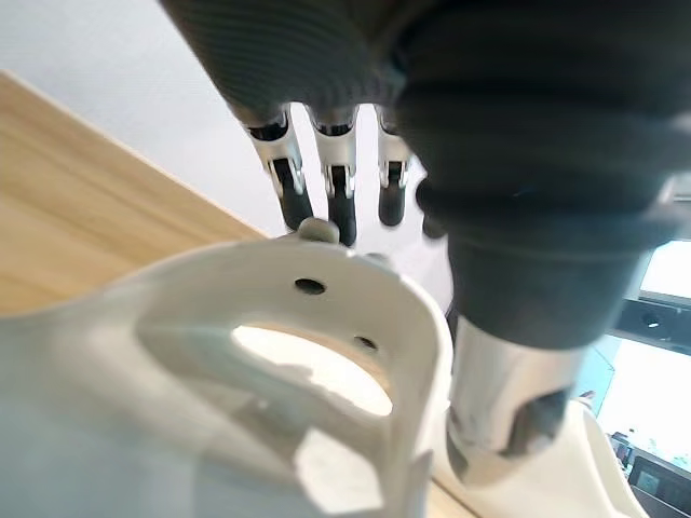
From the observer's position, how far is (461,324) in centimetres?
5.0

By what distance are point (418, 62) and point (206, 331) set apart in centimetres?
7.6

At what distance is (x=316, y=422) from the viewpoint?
0.088 metres

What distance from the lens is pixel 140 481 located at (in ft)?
0.182

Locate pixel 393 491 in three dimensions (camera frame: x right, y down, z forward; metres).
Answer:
(0.010, 0.056, 0.081)

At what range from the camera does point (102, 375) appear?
65 millimetres

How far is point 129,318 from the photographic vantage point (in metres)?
0.074

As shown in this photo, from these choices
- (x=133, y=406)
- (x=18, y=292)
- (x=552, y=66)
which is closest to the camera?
(x=552, y=66)

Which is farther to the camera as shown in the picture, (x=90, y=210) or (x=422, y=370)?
(x=90, y=210)

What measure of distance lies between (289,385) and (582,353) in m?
0.068

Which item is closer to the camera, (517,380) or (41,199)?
(517,380)

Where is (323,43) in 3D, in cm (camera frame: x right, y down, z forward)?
(-0.5, -3.2, 4.6)

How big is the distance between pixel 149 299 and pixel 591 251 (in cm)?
8.3

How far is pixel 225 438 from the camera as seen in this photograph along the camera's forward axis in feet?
0.263

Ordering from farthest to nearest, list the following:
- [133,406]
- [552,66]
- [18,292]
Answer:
[18,292] → [133,406] → [552,66]

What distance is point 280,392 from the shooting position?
0.085m

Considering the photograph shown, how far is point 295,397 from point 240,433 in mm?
16

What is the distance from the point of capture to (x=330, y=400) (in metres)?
0.091

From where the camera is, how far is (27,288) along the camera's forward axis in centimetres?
11.3

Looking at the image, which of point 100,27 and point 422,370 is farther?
point 100,27

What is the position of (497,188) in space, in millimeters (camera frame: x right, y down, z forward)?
(21, -12, 47)

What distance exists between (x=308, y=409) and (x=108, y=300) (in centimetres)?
5.4

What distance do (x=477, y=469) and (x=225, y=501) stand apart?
0.061 metres
